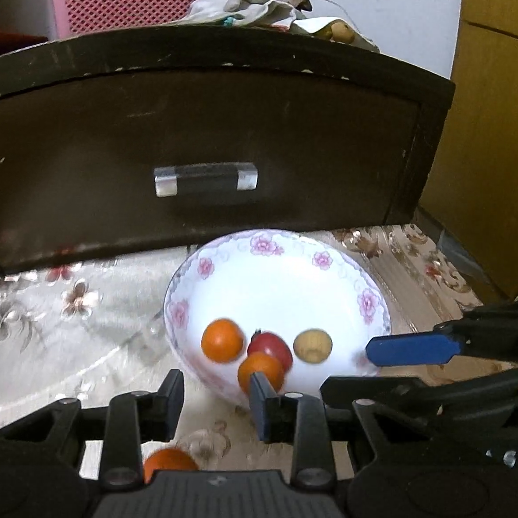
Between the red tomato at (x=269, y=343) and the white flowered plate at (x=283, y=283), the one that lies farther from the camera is the white flowered plate.
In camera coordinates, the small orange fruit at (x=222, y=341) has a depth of 23.1 cm.
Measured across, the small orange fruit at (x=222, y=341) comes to 3.1 cm.
